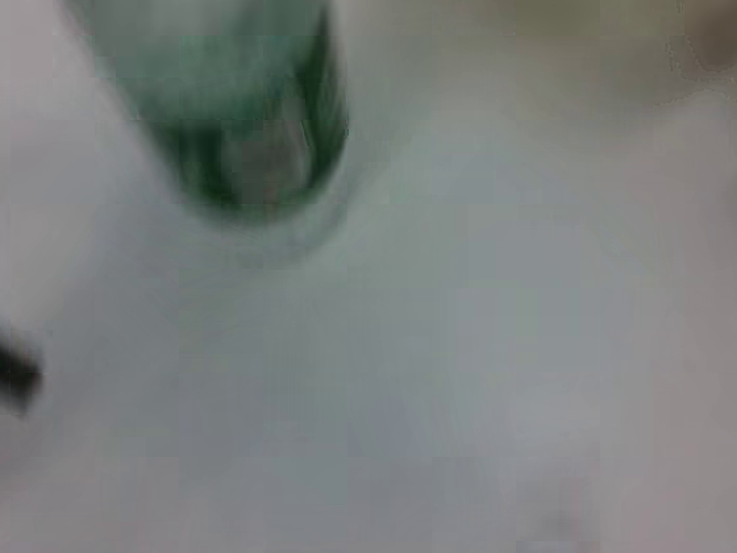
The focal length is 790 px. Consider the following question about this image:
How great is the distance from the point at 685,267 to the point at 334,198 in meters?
0.108

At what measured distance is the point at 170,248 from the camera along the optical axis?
255 millimetres

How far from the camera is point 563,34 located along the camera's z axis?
26.7 cm

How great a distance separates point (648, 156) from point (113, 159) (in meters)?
0.174

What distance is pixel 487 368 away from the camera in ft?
0.764

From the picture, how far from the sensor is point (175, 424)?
0.235m

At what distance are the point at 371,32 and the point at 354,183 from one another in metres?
0.058

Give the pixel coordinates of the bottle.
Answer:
(237, 95)

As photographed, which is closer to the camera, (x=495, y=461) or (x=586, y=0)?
(x=495, y=461)

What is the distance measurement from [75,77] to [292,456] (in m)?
0.156

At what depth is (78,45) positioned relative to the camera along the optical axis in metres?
0.287

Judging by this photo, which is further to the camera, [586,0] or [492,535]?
[586,0]

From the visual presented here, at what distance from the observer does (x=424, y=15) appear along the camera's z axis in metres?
0.276

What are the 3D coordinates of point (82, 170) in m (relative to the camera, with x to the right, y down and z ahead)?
(-0.096, -0.036, 0.268)

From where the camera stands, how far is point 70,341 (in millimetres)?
247

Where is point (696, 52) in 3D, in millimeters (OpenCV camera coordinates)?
(106, -72, 260)

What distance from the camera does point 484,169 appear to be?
254 millimetres
